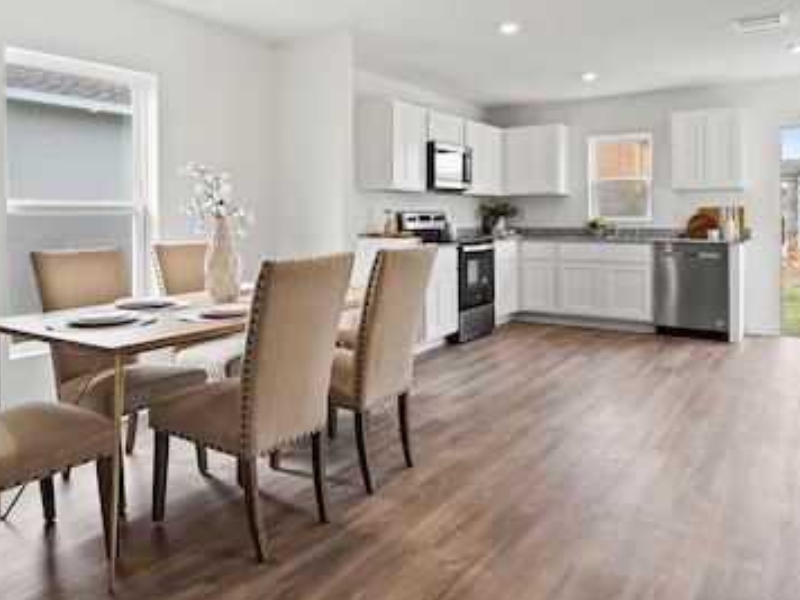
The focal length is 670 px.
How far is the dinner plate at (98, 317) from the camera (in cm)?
255.9
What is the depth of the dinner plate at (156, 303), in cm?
298.6
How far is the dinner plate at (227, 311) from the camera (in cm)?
271.8
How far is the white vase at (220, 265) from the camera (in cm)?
304.5
